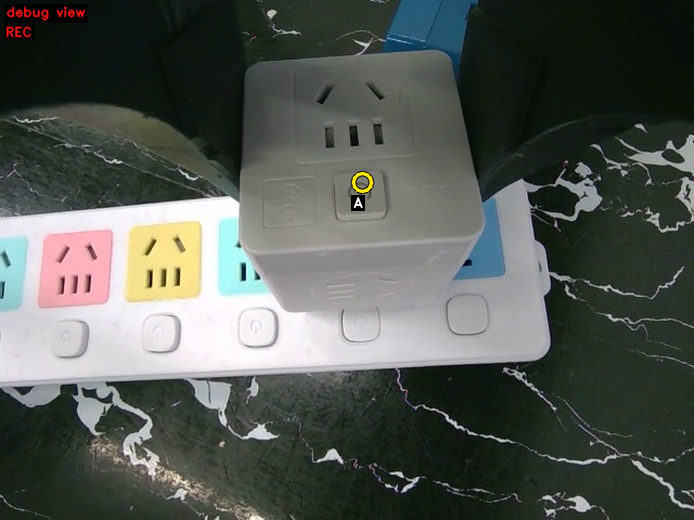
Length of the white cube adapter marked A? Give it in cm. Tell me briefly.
Approximately 8.1 cm.
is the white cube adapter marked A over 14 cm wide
Nope.
